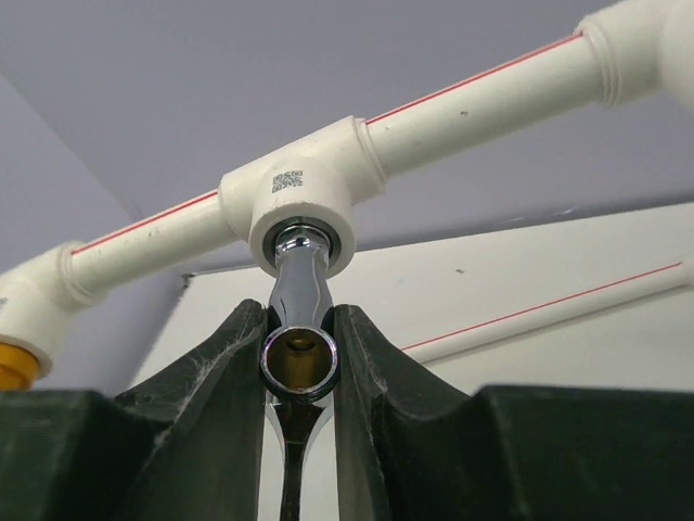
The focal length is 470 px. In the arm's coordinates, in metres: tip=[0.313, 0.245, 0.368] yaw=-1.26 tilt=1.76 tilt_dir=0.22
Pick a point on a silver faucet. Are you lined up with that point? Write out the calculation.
Silver faucet: at (298, 327)
Where the gripper would land if lowered vertically: (301, 315)
Error right in the picture ~ 0.007 m
Error up in the picture ~ -0.020 m
Picture right, in the arm's axes = (cos(yaw), sin(yaw)) = (cos(-1.26), sin(-1.26)) = (0.306, -0.952)
Picture up, in the arm's axes = (-sin(yaw), cos(yaw)) = (0.952, 0.306)
Move = error right * picture right + error up * picture up = 0.007 * (0.306, -0.952) + (-0.020) * (0.952, 0.306) = (-0.017, -0.013) m
New position = tip + move = (0.313, 0.245) + (-0.017, -0.013) = (0.296, 0.232) m
Distance to move = sqrt((-0.017)**2 + (-0.013)**2) = 0.021 m
Lined up (within 0.02 m)? 0.021 >= 0.02, so no
